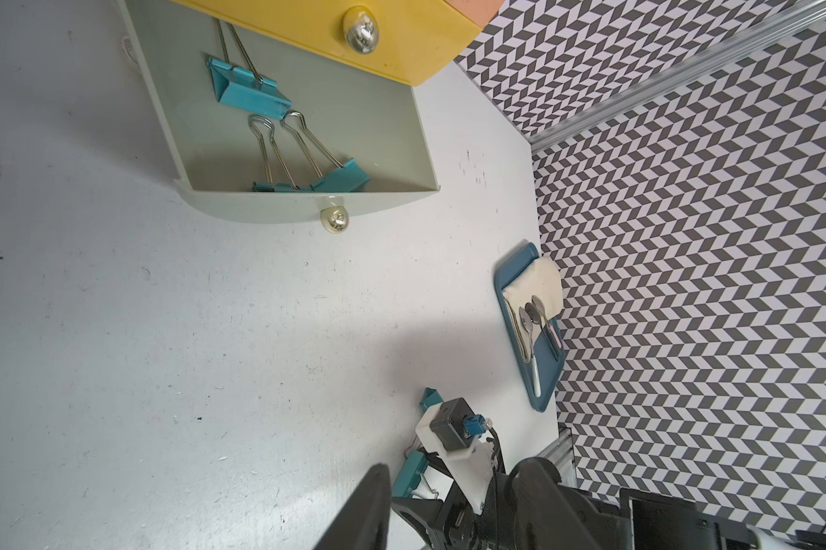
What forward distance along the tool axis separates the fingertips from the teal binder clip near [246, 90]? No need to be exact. That'd be 23 cm.
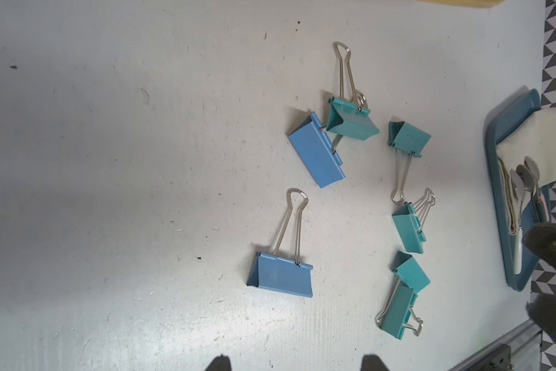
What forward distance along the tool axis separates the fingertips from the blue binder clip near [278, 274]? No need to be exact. That'd be 10 cm.
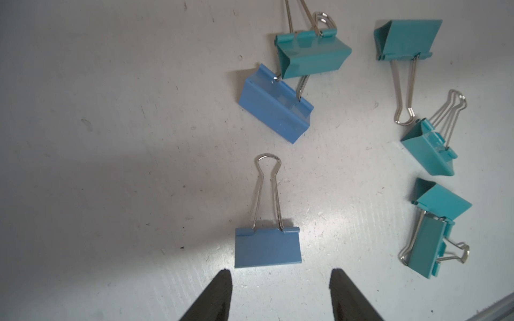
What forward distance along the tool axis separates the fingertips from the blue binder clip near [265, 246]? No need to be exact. That'd be 4 cm.
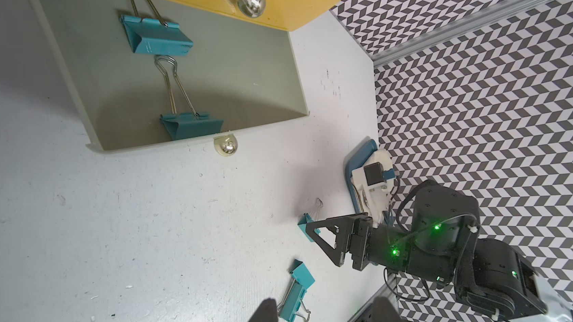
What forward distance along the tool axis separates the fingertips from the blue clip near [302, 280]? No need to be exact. That'd be 21 cm.
